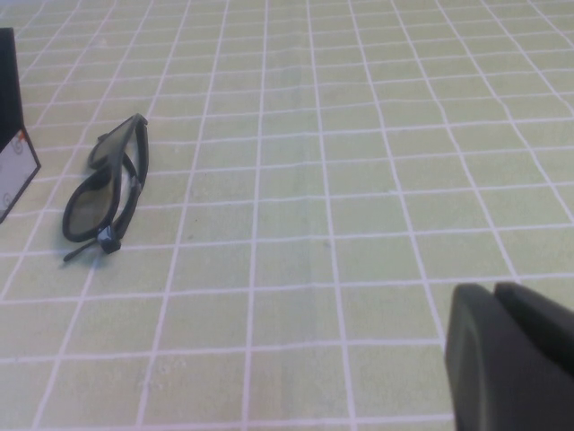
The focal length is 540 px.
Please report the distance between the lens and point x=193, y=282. The depth of point x=193, y=282 is 0.313 m.
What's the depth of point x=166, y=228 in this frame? Measured from the camera, point x=166, y=228 is 0.350 m away.
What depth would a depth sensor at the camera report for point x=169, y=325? In camera coordinates, point x=169, y=325 has a depth of 0.291 m.
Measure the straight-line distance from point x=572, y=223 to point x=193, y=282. Point x=193, y=282 lies at a distance from point x=572, y=223 of about 0.226 m.
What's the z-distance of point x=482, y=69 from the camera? The range from the camera to point x=482, y=69 is 0.478 m.
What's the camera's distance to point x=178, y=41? From the lens, point x=178, y=41 is about 0.575 m away.
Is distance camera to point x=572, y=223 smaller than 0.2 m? nope
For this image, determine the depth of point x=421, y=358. The camera sees point x=421, y=358 at a depth of 0.263 m.
